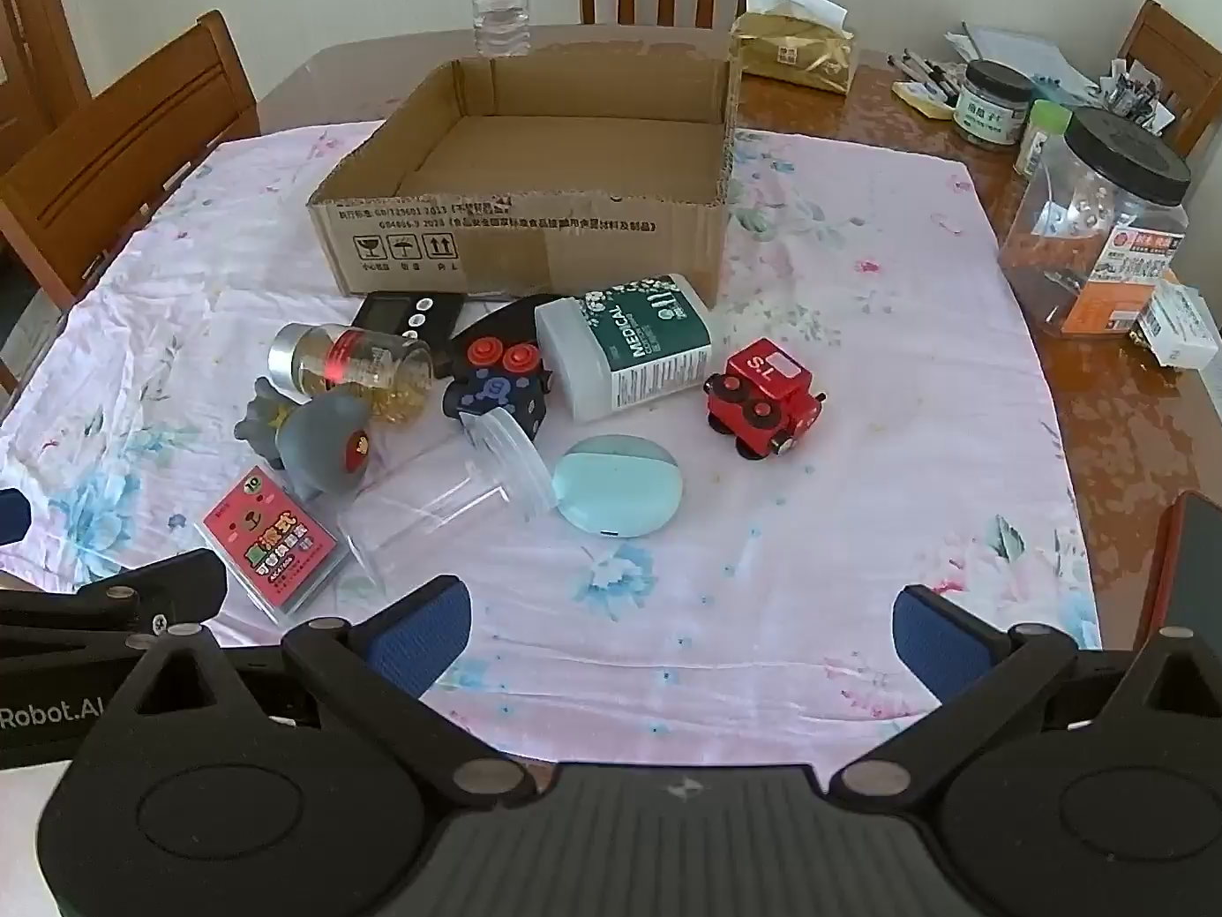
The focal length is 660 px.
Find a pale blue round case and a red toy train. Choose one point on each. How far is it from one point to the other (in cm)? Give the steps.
Pale blue round case: pixel (615, 484), depth ≈ 29.4 cm
Red toy train: pixel (761, 400), depth ≈ 31.8 cm
Gap in the image plane ≈ 7.9 cm
Depth gap = 31.8 − 29.4 = 2.4 cm
Total distance = √(gap in the image plane² + depth gap²) = √(7.9² + 2.4²) = 8.3 cm
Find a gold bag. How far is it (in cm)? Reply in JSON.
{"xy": [791, 49], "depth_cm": 58.5}
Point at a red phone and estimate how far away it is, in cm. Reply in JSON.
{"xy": [1203, 583], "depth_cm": 27.5}
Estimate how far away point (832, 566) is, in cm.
29.4
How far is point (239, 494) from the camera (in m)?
0.29
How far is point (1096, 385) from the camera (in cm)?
37.6
